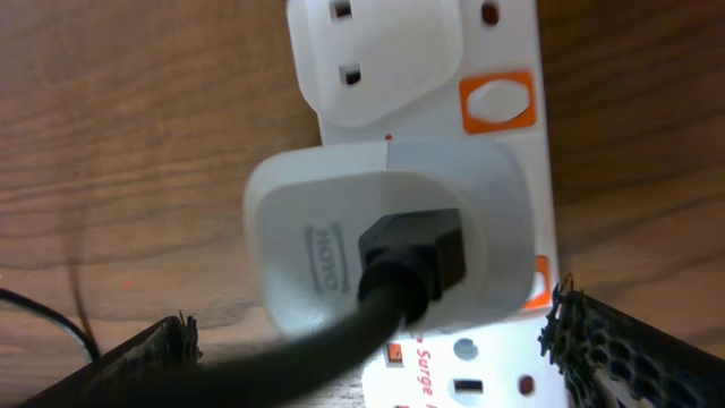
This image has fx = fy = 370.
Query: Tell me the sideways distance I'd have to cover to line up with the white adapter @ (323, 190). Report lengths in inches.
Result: left: 0.3
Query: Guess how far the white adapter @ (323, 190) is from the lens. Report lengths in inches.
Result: 3.2
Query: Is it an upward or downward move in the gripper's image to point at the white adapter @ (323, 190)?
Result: up
